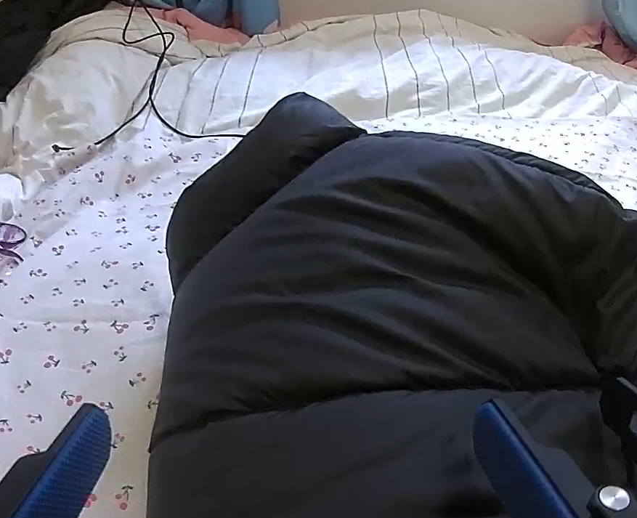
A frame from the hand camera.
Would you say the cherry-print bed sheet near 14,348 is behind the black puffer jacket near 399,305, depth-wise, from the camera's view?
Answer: Yes.
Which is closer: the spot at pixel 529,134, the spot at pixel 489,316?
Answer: Looks like the spot at pixel 489,316.
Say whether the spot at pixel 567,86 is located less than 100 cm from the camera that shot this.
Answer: Yes.
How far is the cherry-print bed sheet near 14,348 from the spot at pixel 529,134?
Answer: About 75.6 cm apart.
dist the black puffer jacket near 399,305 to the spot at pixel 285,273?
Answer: Roughly 5.2 cm.
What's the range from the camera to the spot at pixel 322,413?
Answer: I'd say 15.0 cm.
